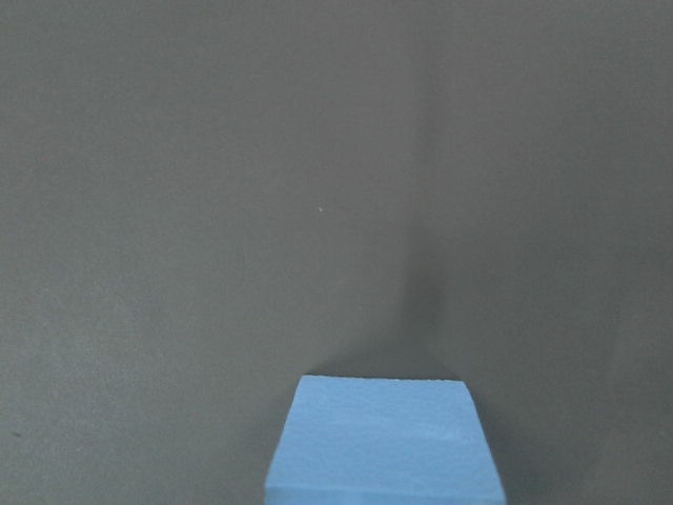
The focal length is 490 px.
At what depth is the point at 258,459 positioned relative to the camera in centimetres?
19.3

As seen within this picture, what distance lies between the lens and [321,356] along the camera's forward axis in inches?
7.13

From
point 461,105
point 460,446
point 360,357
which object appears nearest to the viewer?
point 460,446

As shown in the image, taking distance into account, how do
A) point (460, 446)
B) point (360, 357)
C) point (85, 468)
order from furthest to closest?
1. point (85, 468)
2. point (360, 357)
3. point (460, 446)

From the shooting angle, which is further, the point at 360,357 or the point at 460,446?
the point at 360,357

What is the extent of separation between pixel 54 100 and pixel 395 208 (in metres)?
0.124

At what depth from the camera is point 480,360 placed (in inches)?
6.92

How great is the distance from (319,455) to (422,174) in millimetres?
93

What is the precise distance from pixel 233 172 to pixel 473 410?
4.43 inches

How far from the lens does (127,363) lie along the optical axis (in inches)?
7.42

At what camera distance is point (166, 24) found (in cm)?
16.0

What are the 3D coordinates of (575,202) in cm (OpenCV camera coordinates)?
(7.9, -1.7, 16.1)

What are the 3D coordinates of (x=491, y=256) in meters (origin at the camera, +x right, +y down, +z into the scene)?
(0.053, 0.001, 0.167)

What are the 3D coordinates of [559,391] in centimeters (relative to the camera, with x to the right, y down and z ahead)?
(8.0, 4.9, 17.6)

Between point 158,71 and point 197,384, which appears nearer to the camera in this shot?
point 158,71

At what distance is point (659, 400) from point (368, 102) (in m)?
0.147

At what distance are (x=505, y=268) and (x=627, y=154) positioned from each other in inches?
2.07

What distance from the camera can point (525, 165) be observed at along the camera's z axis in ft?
0.525

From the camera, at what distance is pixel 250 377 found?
7.29 inches

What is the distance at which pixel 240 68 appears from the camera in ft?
0.529

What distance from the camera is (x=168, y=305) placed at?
18.2 cm

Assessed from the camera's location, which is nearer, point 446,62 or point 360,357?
point 446,62

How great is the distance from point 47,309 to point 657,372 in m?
0.225
